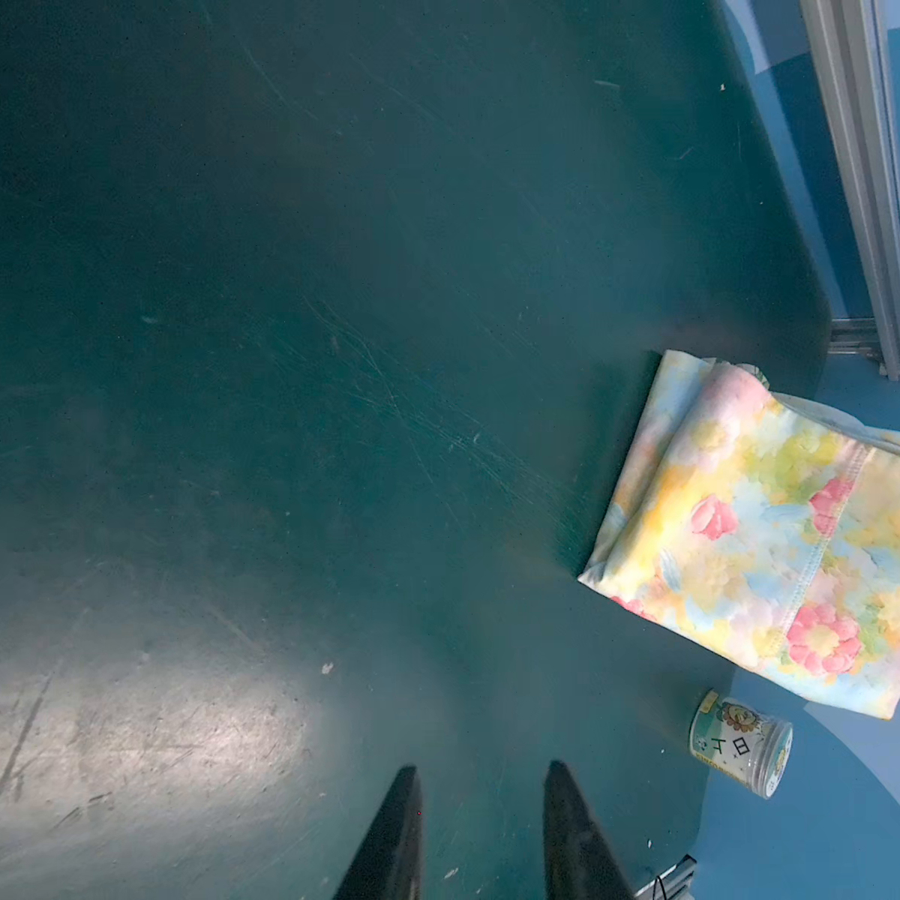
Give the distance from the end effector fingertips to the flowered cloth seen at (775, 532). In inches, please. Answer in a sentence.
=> Distance from the claw tips to the flowered cloth seen at (775, 532) is estimated at 13 inches.
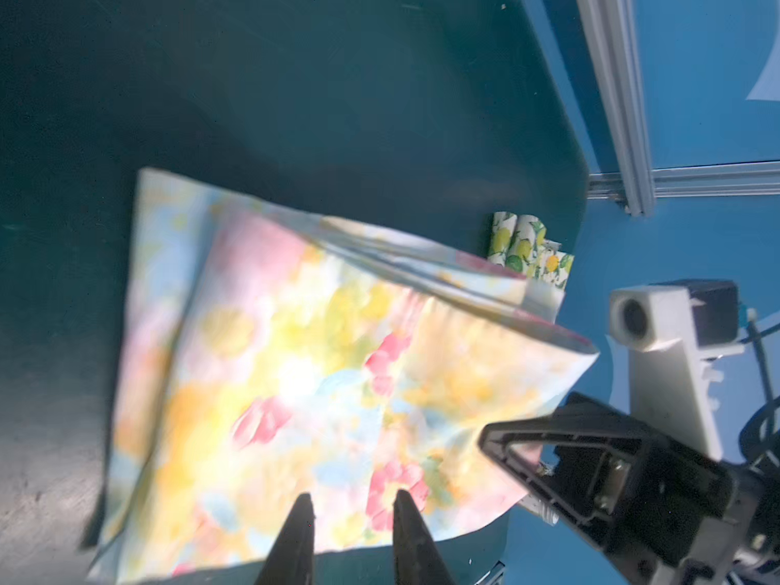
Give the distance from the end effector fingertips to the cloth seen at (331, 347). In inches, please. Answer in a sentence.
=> Distance from the claw tips to the cloth seen at (331, 347) is estimated at 3 inches.
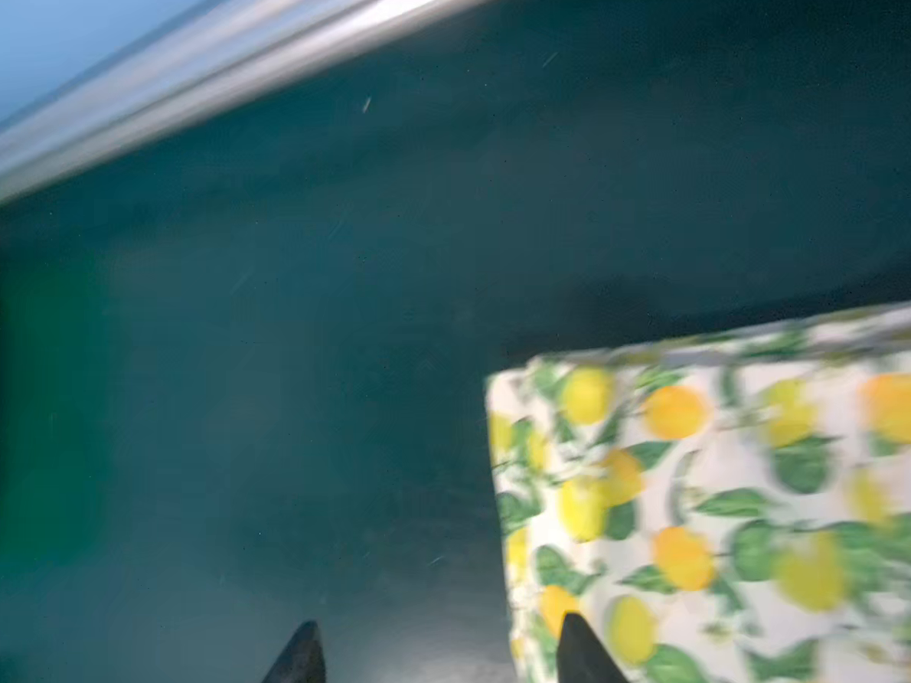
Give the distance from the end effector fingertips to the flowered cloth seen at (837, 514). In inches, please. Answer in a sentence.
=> Distance from the claw tips to the flowered cloth seen at (837, 514) is estimated at 6 inches.
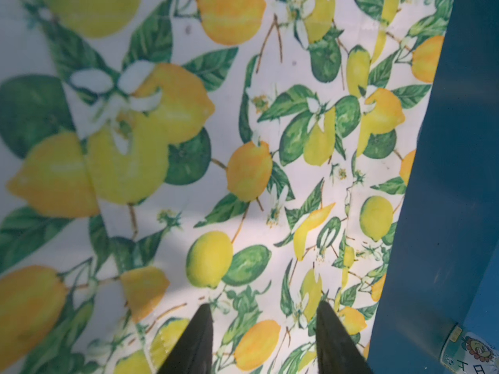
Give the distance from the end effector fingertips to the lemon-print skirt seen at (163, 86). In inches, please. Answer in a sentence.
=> Distance from the claw tips to the lemon-print skirt seen at (163, 86) is estimated at 3 inches.
